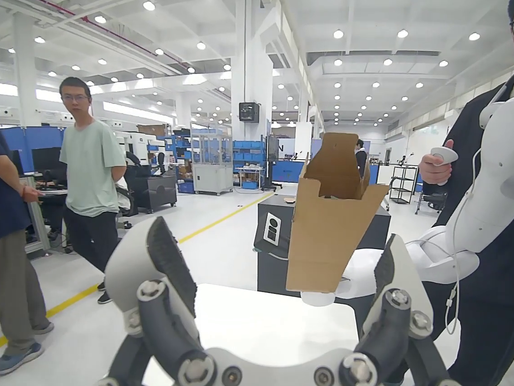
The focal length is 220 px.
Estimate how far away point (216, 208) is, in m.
4.472
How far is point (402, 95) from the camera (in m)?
6.626
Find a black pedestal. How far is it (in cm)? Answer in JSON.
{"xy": [272, 270], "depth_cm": 136.8}
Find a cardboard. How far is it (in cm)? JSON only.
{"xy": [336, 205], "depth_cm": 21.2}
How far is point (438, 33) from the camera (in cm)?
471.7
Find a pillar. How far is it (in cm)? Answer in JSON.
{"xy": [252, 67], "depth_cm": 535.7}
